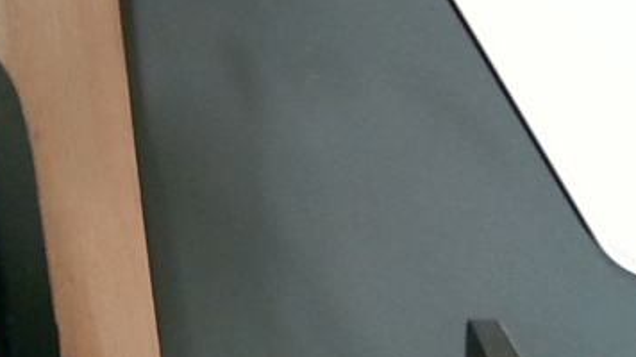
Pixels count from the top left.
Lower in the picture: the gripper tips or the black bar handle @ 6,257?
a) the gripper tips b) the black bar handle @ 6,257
a)

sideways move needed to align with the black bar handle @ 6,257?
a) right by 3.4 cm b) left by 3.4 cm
b)

